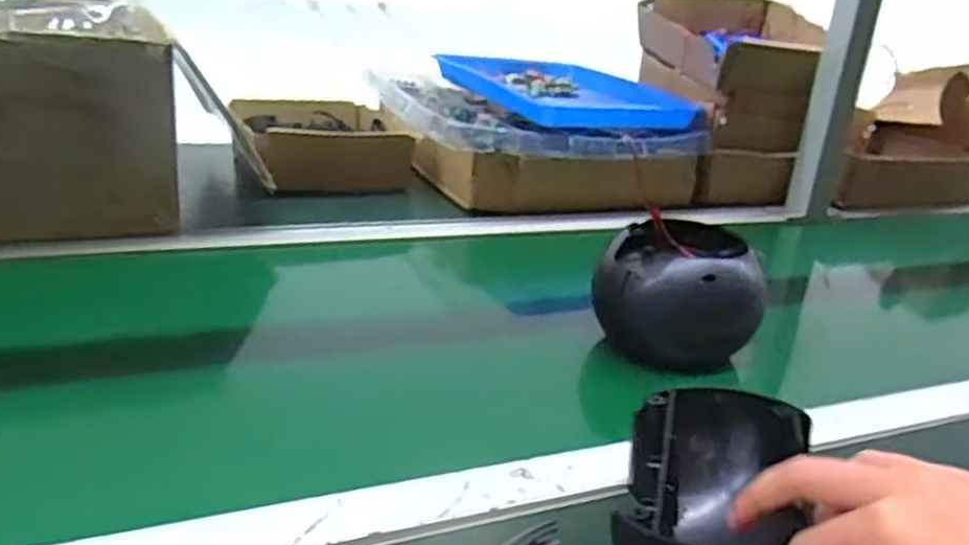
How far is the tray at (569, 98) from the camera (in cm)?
107.1
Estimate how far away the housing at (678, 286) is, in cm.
61.5
